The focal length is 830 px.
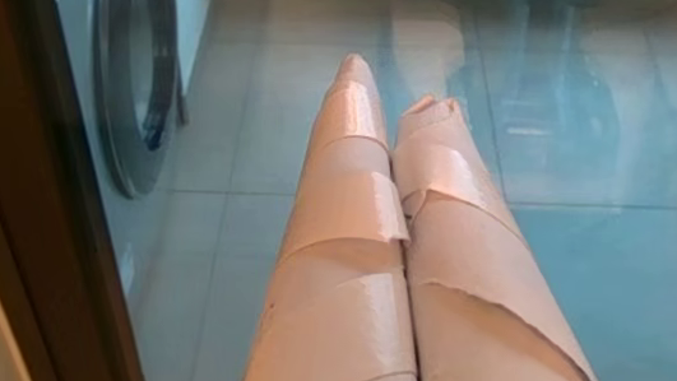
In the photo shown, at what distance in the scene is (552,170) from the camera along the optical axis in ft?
2.612

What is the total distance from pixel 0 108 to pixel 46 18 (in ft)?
0.317

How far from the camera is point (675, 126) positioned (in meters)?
0.749

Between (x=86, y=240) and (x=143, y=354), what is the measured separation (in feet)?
0.787

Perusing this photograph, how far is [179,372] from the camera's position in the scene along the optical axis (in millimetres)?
1076

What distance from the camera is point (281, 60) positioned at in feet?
2.447

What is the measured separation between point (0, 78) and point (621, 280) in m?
0.651

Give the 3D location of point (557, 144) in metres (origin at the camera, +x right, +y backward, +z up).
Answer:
(0.203, -0.775, 0.042)

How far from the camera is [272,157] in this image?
82.4cm

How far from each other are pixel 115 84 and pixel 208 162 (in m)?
0.121

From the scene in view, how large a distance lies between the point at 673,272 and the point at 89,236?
0.614 metres

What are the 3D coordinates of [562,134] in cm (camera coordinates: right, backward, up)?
(20.6, -76.7, 5.1)

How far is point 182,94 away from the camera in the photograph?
784 millimetres

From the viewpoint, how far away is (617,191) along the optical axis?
0.807m

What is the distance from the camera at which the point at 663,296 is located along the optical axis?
90.3cm

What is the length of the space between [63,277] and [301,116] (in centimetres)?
32.3

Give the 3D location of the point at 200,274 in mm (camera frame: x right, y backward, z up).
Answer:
(-159, -955, -98)

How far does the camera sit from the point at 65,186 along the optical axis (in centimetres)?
80.6
